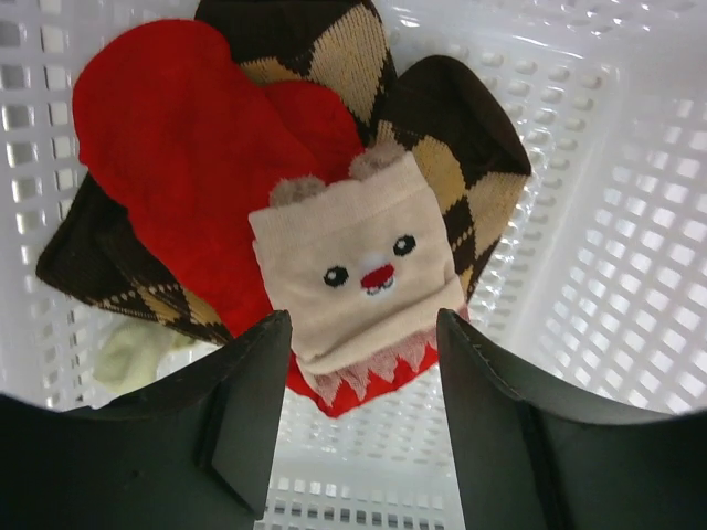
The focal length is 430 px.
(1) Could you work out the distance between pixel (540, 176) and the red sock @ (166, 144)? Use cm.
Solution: 17.0cm
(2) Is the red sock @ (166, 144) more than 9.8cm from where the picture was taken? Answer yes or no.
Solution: yes
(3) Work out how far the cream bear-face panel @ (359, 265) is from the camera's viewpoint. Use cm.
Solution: 17.1cm
